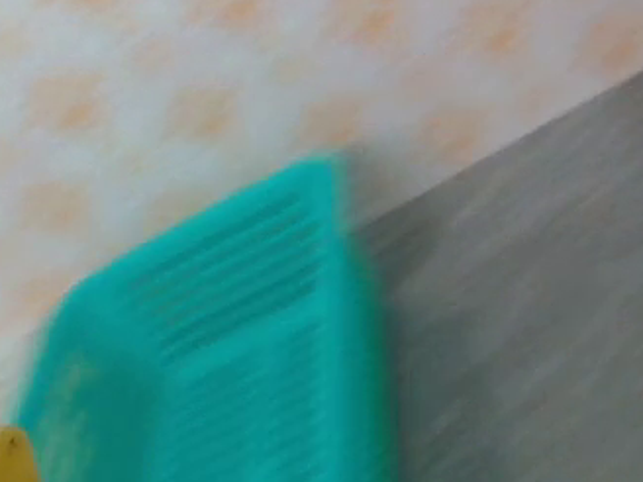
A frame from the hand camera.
1. From where the camera sits, does point (232, 418) lie nearer than point (22, 465)? Return a boolean.
False
2. From where the camera sits, does point (442, 130) lie nearer than point (330, 196)? Return a boolean.
False
3. What distance separates point (261, 447) from point (132, 443) in meters? A rough figure will do.
0.12
4. please estimate depth for point (406, 2)
Use meters. A rough figure will do.
0.52
5. Give me the range from the camera to point (132, 443). Use meters. A rough figure will do.
0.59
6. 0.39 m — is point (261, 447) closer than that to the camera? Return a boolean.
False
